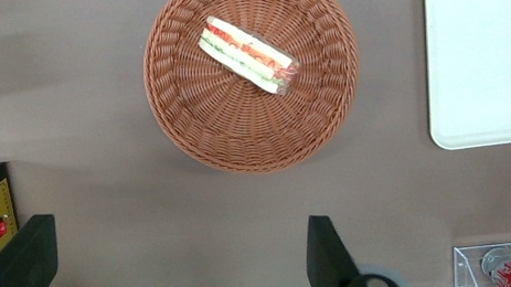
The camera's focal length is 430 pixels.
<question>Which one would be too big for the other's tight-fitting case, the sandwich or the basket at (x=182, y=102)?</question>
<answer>the basket</answer>
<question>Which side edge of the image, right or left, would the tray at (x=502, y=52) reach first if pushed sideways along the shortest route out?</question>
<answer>right</answer>
